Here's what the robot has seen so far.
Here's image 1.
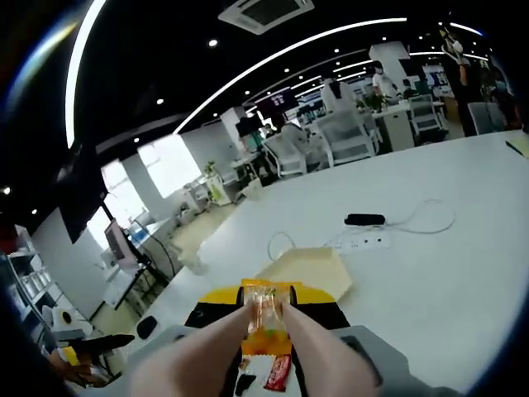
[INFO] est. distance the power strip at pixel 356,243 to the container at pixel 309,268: 0.13 m
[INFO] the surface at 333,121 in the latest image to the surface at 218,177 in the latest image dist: 2.84 m
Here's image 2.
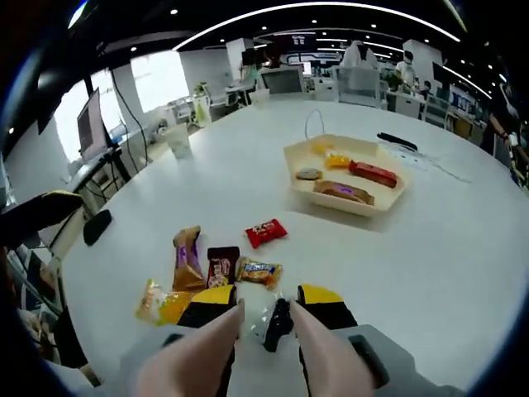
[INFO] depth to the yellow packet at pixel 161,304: 0.12 m
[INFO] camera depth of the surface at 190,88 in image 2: 3.94 m
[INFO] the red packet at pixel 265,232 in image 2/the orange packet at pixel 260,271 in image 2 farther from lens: The red packet
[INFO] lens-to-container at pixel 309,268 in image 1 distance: 0.37 m
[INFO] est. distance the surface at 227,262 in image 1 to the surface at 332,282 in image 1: 0.37 m
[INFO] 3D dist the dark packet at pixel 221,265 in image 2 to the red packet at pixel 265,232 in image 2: 0.06 m
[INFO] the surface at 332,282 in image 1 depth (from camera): 0.31 m
